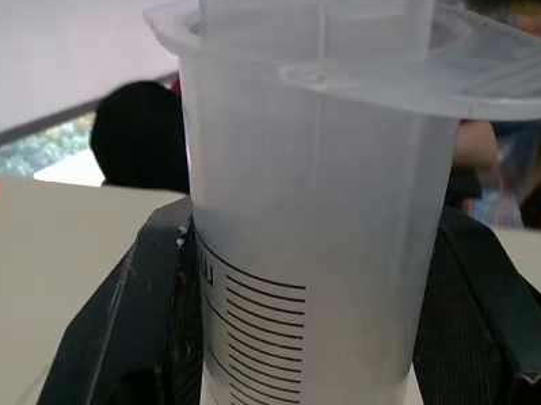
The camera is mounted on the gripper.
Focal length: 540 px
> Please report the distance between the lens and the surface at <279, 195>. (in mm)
67mm
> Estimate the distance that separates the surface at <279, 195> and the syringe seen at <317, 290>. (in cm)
1.4cm
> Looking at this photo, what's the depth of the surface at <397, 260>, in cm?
7.2cm
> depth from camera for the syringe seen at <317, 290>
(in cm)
7.1cm
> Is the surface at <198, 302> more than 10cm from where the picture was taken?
Nope
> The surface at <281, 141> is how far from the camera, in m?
0.064m
